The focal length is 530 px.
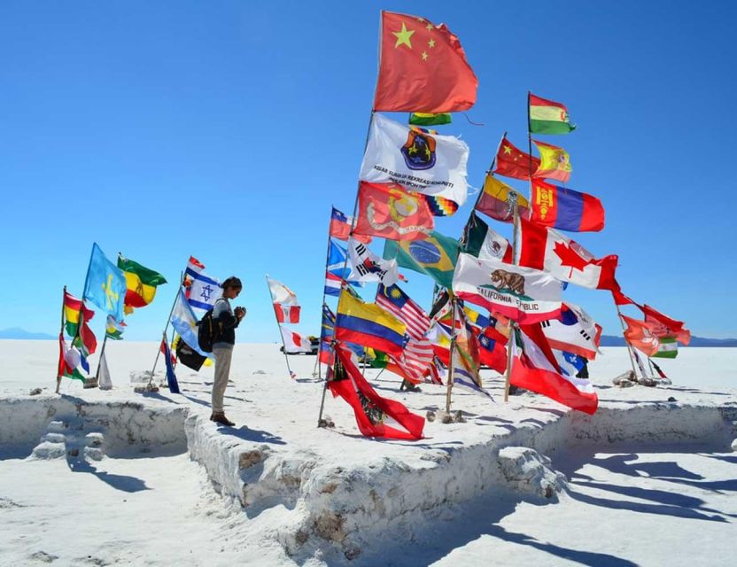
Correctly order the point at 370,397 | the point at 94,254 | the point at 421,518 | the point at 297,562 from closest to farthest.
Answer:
the point at 297,562 < the point at 421,518 < the point at 370,397 < the point at 94,254

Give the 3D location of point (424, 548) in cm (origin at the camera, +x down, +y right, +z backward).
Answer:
(219, 47, -440)

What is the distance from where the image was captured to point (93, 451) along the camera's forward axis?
759cm

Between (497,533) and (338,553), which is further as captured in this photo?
(497,533)

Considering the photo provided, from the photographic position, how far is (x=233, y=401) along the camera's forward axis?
386 inches

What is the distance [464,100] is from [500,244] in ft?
14.5

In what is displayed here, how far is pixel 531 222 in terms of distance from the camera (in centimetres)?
981

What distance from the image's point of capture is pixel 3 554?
166 inches

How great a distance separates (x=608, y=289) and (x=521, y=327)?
2387mm

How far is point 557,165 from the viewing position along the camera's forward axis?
37.1 feet

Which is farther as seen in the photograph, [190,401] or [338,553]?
[190,401]

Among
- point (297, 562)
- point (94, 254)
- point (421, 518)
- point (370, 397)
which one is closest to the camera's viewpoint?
point (297, 562)

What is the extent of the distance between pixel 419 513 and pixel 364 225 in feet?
11.2

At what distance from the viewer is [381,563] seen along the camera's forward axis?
402 centimetres

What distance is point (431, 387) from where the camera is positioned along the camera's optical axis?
45.4ft

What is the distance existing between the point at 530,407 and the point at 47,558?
7.38 m

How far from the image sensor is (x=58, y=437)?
788cm

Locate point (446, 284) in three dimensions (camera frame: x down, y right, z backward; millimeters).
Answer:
(24, 1399, -9602)

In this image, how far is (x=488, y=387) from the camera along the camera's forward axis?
13.8 metres

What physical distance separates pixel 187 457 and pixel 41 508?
238cm

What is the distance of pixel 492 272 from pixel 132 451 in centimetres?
643

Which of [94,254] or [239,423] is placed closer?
[239,423]

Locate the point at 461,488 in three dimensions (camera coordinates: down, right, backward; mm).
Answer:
(2092, 944, -5426)
